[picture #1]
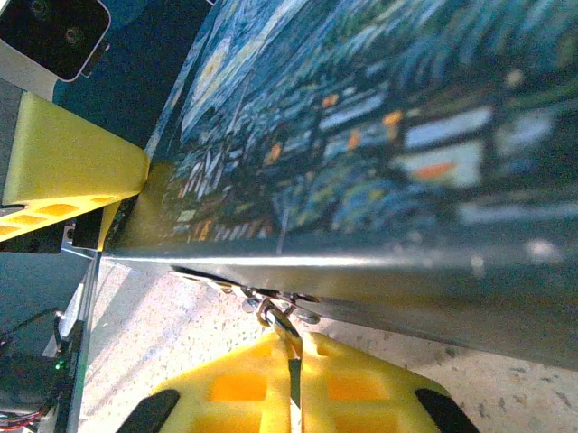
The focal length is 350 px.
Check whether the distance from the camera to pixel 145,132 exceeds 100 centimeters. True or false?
False.

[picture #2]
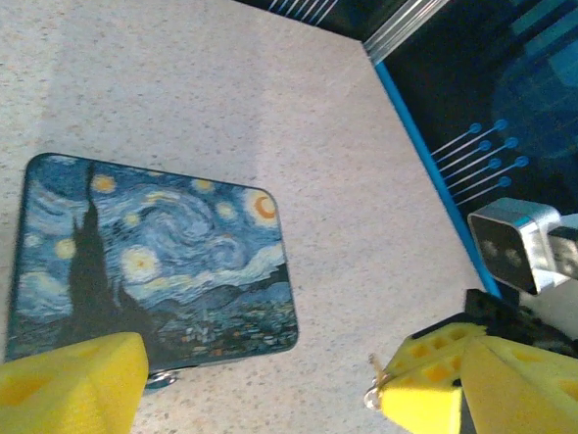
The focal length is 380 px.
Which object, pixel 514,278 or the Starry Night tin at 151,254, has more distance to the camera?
Starry Night tin at 151,254

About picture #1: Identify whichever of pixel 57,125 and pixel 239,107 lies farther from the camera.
pixel 57,125

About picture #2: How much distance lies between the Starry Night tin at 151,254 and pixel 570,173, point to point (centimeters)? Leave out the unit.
64.0

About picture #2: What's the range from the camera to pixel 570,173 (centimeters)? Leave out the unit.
58.6

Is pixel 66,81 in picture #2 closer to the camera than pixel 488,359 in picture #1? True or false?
False.

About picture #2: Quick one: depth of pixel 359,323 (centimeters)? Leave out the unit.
42.7

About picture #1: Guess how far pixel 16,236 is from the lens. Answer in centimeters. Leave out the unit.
15.4

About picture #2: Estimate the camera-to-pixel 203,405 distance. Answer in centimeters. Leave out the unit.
29.0

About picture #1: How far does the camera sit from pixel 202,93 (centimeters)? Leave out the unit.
10.1

